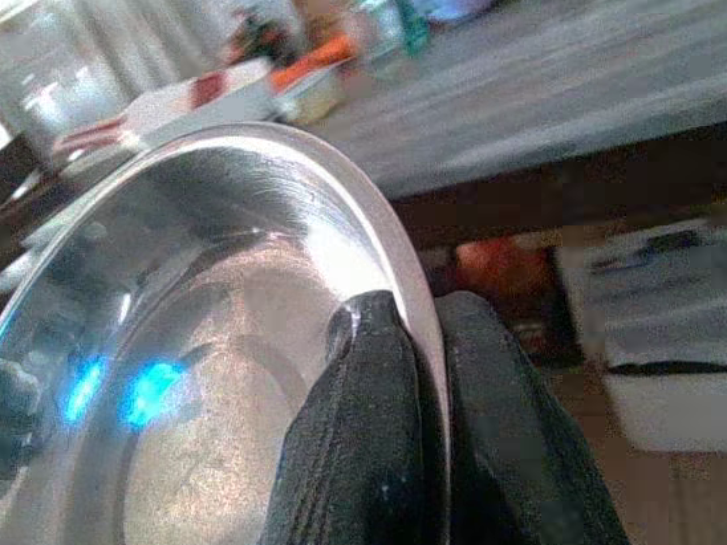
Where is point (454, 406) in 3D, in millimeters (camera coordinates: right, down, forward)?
(12, 17, 69)

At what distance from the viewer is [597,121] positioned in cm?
36.3

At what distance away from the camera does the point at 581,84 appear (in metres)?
0.425

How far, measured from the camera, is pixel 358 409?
0.211 ft

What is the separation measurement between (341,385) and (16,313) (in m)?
0.147

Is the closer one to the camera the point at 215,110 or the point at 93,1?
the point at 215,110

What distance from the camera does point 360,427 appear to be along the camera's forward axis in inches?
2.44

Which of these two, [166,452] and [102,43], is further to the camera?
[102,43]

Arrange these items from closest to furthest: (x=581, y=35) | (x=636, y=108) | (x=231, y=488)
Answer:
1. (x=231, y=488)
2. (x=636, y=108)
3. (x=581, y=35)

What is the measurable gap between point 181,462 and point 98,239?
0.238ft

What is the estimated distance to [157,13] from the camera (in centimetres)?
110.4

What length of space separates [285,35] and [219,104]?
33.7 cm

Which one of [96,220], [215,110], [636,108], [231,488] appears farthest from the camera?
[215,110]

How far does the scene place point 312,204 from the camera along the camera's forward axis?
0.419ft

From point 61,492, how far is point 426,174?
32.7 cm

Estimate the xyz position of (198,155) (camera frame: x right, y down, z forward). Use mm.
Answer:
(-43, -31, 142)

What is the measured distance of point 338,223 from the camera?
120mm

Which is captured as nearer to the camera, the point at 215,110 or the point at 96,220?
the point at 96,220

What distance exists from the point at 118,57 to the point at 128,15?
0.105m

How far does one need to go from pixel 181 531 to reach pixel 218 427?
0.028 meters

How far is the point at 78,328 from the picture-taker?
0.575 feet

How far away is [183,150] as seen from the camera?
5.66 inches

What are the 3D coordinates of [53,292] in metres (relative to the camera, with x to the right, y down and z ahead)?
(-0.099, 0.006, 0.171)
